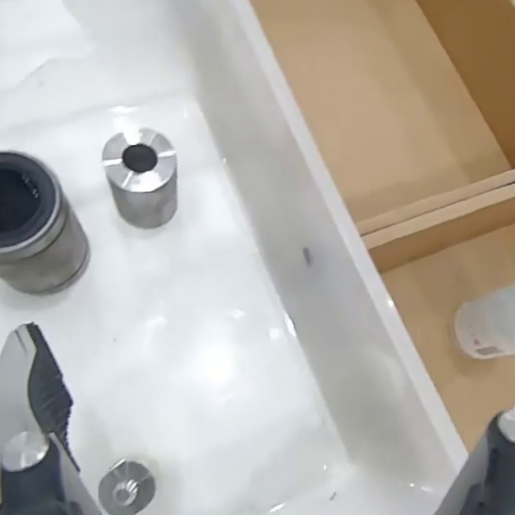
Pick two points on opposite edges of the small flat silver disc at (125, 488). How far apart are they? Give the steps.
True span ≈ 2.3 cm
Endpoints: (108, 471), (144, 507)
Span in the image = √((144 - 108)² + (507 - 471)²) = 51 px
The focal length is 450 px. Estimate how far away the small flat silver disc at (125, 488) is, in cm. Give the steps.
Distance = focal length × true span / span in the image = 450 × 2.3 / 51 = 20.3 cm
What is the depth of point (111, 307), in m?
0.262
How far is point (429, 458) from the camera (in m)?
0.191
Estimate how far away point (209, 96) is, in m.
0.290
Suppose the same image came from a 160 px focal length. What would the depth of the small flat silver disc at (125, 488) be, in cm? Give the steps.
Distance = focal length × true span / span in the image = 160 × 2.3 / 51 = 7.2 cm
